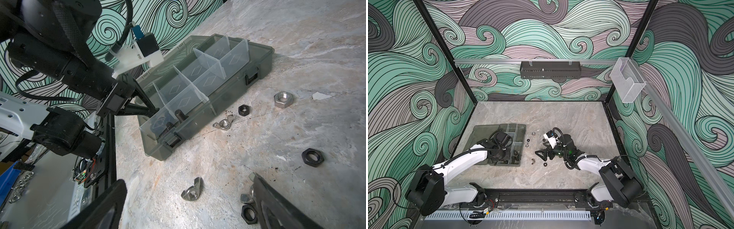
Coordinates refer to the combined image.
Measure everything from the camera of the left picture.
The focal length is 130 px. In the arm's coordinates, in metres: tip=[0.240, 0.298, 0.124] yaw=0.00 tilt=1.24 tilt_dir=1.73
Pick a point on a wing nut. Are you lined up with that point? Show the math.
Wing nut: pixel (223, 124)
Going straight down, the gripper lands at: (224, 209)
Offset right in the picture ≈ 0.024 m
Offset up in the picture ≈ 0.124 m
Picture right, in the arm's axes = (cos(yaw), sin(yaw)) = (cos(0.00), sin(0.00)) = (1.000, 0.000)
Picture up, in the arm's axes = (-sin(yaw), cos(yaw)) = (0.000, 1.000)
Move = offset right × picture right + offset up × picture up = 0.024 × (1.000, 0.000) + 0.124 × (0.000, 1.000) = (0.024, 0.124) m
Goal = tip + move = (0.240, 0.298) + (0.024, 0.124) = (0.264, 0.422) m
Length of the move = √(0.024² + 0.124²) = 0.126 m
Lined up (within 0.02 m)? 0.126 ≥ 0.02, so no
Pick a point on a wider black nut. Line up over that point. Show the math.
Wider black nut: pixel (312, 157)
Going straight down, the gripper lands at: (224, 209)
Offset right in the picture ≈ 0.122 m
Offset up in the picture ≈ 0.041 m
Picture right, in the arm's axes = (cos(yaw), sin(yaw)) = (cos(0.00), sin(0.00)) = (1.000, 0.000)
Picture up, in the arm's axes = (-sin(yaw), cos(yaw)) = (0.000, 1.000)
Move = offset right × picture right + offset up × picture up = 0.122 × (1.000, 0.000) + 0.041 × (0.000, 1.000) = (0.122, 0.041) m
Goal = tip + move = (0.240, 0.298) + (0.122, 0.041) = (0.362, 0.339) m
Length of the move = √(0.122² + 0.041²) = 0.129 m
Lined up before the move (within 0.02 m)? 0.129 ≥ 0.02, so no
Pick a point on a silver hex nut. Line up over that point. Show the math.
Silver hex nut: pixel (283, 99)
Going straight down, the gripper lands at: (224, 209)
Offset right in the picture ≈ 0.131 m
Offset up in the picture ≈ 0.135 m
Picture right, in the arm's axes = (cos(yaw), sin(yaw)) = (cos(0.00), sin(0.00)) = (1.000, 0.000)
Picture up, in the arm's axes = (-sin(yaw), cos(yaw)) = (0.000, 1.000)
Move = offset right × picture right + offset up × picture up = 0.131 × (1.000, 0.000) + 0.135 × (0.000, 1.000) = (0.131, 0.135) m
Goal = tip + move = (0.240, 0.298) + (0.131, 0.135) = (0.371, 0.433) m
Length of the move = √(0.131² + 0.135²) = 0.188 m
Lined up before the move (within 0.02 m)? 0.188 ≥ 0.02, so no
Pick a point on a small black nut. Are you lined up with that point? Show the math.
Small black nut: pixel (244, 110)
Going straight down, the gripper lands at: (224, 209)
Offset right in the picture ≈ 0.067 m
Offset up in the picture ≈ 0.140 m
Picture right, in the arm's axes = (cos(yaw), sin(yaw)) = (cos(0.00), sin(0.00)) = (1.000, 0.000)
Picture up, in the arm's axes = (-sin(yaw), cos(yaw)) = (0.000, 1.000)
Move = offset right × picture right + offset up × picture up = 0.067 × (1.000, 0.000) + 0.140 × (0.000, 1.000) = (0.067, 0.140) m
Goal = tip + move = (0.240, 0.298) + (0.067, 0.140) = (0.307, 0.438) m
Length of the move = √(0.067² + 0.140²) = 0.155 m
Lined up (within 0.02 m)? 0.155 ≥ 0.02, so no
